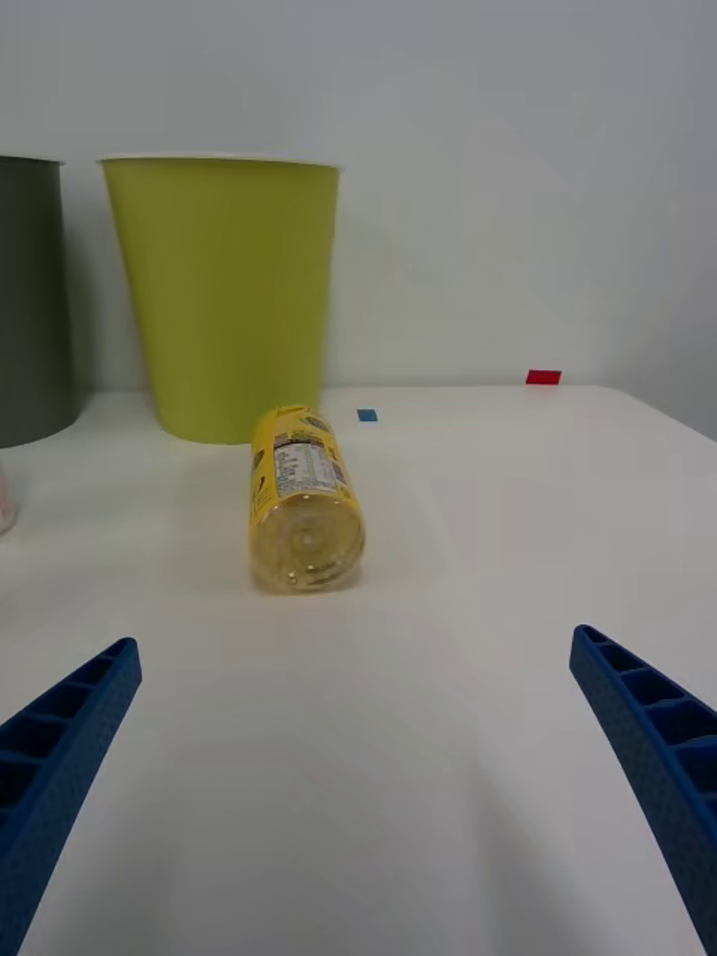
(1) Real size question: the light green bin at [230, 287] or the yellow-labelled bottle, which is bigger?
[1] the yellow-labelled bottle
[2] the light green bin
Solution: 2
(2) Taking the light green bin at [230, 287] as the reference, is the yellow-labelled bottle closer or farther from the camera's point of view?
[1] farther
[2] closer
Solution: 2
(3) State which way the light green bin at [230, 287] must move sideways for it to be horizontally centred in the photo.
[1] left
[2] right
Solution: 2
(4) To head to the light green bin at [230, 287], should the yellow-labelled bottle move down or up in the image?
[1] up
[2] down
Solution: 1
